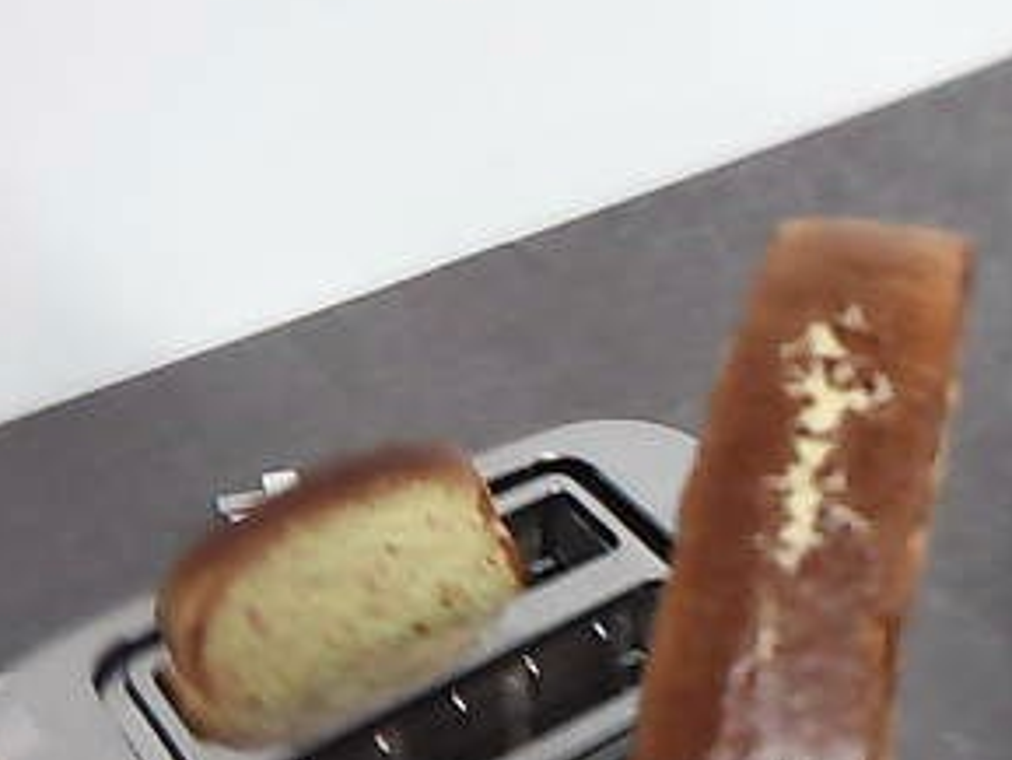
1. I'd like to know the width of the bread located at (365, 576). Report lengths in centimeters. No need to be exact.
7
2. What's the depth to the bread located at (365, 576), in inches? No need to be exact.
18
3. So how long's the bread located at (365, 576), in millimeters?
105
